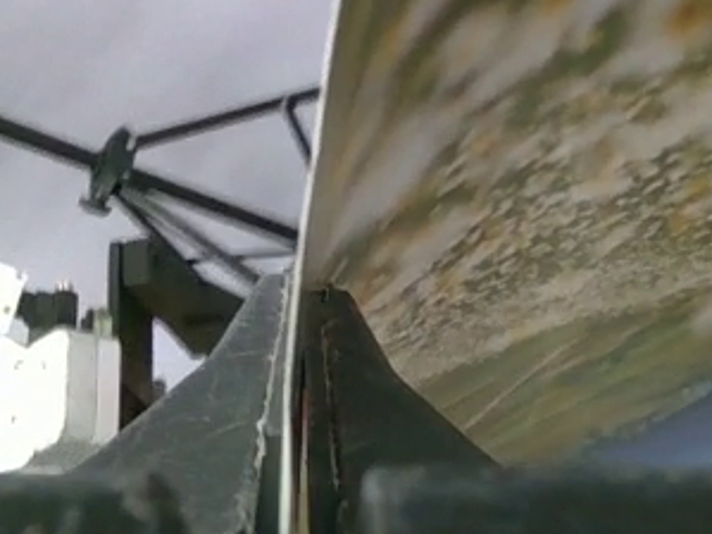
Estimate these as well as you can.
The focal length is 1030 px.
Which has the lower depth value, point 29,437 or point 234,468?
point 234,468
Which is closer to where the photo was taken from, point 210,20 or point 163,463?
point 163,463
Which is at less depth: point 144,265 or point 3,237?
point 144,265
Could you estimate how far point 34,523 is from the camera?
0.034 meters
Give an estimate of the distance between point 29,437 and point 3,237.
0.683 meters
